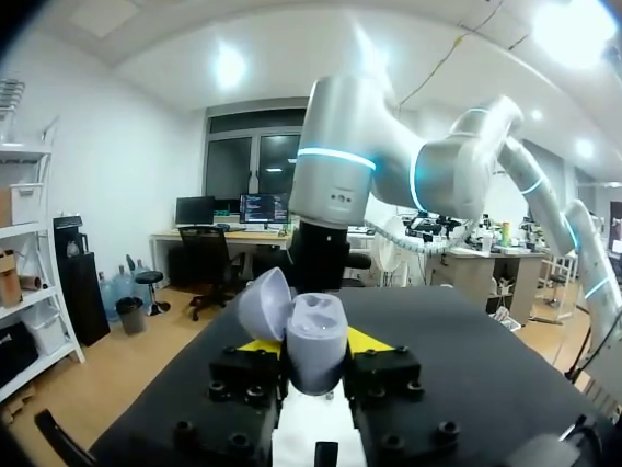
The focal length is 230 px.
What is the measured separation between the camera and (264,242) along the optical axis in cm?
215.5

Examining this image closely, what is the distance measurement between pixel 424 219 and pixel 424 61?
5.339ft

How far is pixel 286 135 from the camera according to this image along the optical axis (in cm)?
300.6

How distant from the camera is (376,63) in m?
1.805

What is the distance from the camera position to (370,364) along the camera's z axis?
0.073 m

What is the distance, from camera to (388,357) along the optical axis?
0.076 metres

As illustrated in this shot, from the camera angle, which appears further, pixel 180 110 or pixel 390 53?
pixel 180 110

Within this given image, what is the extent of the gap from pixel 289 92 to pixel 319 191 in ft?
9.648

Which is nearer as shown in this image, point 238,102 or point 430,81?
point 430,81

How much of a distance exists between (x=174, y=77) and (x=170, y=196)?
60.23 inches

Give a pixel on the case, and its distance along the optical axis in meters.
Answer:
(315, 337), 0.084 meters

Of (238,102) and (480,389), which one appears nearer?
(480,389)

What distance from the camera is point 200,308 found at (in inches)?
78.47

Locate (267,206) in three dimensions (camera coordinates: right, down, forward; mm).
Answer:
(-487, -304, 2561)

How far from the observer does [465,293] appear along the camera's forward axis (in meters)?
1.316

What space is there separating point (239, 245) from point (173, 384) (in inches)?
89.00

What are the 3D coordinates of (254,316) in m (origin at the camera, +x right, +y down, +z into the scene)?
(-0.024, 0.035, 0.092)

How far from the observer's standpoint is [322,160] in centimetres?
24.2
